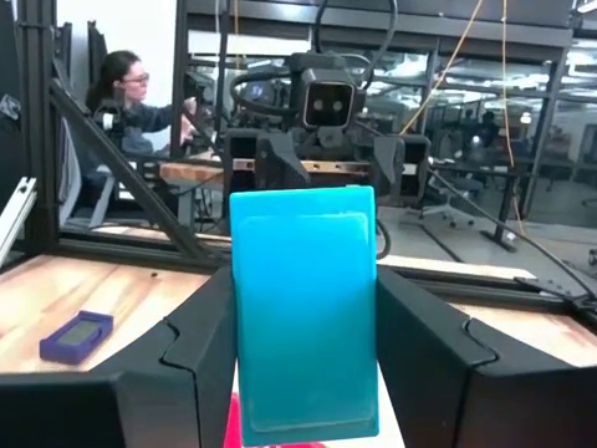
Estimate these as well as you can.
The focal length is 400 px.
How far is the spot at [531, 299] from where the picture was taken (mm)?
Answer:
It's roughly 551 mm from the lens.
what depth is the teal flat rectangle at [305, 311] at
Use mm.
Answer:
Close to 93 mm.
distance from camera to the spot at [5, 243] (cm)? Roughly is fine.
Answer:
Looks like 47 cm.
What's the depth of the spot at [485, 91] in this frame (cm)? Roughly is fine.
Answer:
Looks like 416 cm.
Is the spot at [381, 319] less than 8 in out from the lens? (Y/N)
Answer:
Y.
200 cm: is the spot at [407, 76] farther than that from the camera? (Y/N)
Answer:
Y.
